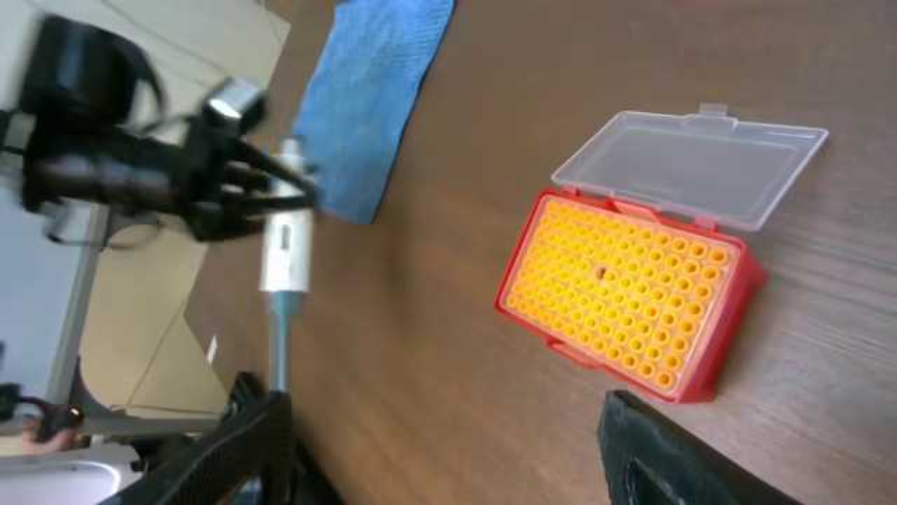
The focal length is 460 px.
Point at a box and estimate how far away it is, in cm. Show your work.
Location: (632, 293)
Endpoints: (561, 187), (764, 274)
Size in pixels = √((764 − 561)² + (274 − 187)²) = 221 px
True size ≈ 11.8 cm
Depth = focal length × true size / size in pixels = 460 × 11.8 / 221 = 24.6 cm
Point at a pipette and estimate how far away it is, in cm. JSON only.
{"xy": [288, 263], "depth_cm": 35.0}
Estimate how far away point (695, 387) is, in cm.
22.5
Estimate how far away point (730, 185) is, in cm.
26.1
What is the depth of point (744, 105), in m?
0.276
